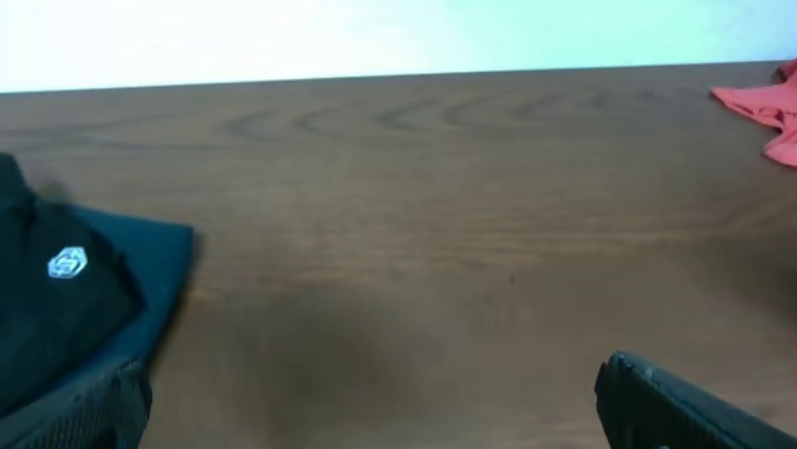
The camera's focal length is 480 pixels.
Question: Measure the sideways offset of the dark fabric at pixel 6,325 from the jaws. Tell me briefly.
Answer: Approximately 23.2 centimeters to the left.

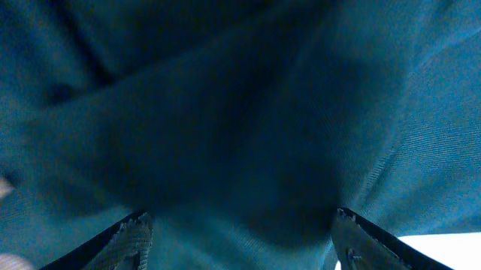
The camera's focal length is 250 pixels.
Question: Measure the sideways offset of the cloth at pixel 237,116 from the jaws. Tell me briefly.
Answer: Approximately 0.1 centimeters to the left.

